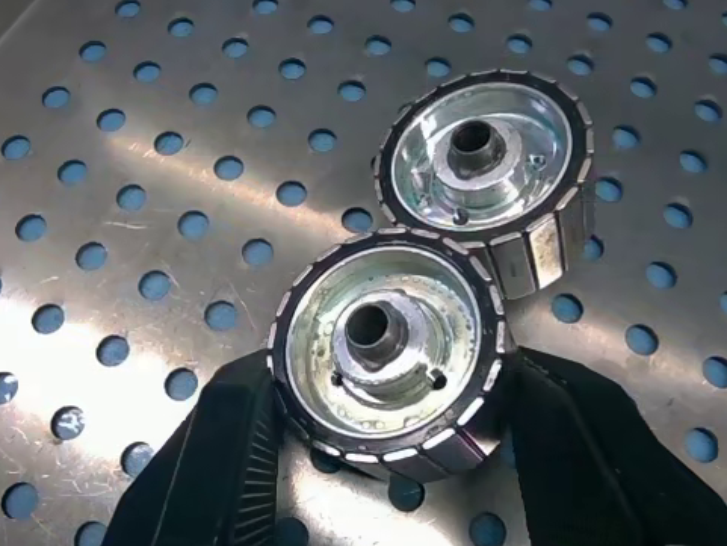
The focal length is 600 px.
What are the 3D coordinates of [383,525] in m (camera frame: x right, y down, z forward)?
(0.003, 0.044, 0.103)

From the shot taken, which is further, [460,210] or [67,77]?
[67,77]

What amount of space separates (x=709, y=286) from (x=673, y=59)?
64 millimetres

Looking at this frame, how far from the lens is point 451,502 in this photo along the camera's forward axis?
0.106 meters

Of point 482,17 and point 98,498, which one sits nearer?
point 98,498

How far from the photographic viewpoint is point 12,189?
0.128 metres

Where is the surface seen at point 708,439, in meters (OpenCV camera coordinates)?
(0.065, 0.031, 0.115)

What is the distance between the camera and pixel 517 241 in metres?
0.104

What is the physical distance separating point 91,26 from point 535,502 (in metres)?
0.149

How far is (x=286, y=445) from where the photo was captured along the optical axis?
4.26 inches

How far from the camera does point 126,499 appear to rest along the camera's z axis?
6.4 centimetres

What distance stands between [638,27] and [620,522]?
0.141 m

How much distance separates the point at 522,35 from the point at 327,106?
5.5 cm

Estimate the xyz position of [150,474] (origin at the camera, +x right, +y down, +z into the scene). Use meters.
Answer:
(-0.025, 0.024, 0.068)

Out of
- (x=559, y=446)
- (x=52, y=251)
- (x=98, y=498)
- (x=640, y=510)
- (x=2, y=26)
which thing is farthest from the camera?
(x=2, y=26)

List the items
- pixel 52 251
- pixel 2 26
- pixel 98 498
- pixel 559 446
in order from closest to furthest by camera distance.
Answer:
pixel 559 446, pixel 98 498, pixel 52 251, pixel 2 26

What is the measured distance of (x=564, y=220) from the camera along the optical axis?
105mm

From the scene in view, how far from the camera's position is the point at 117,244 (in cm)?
12.4

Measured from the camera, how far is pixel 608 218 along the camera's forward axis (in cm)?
13.4

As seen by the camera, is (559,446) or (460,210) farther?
(460,210)

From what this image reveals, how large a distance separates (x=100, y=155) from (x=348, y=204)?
0.058 m

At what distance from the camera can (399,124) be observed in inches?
4.78

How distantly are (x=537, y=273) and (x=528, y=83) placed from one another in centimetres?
3.6
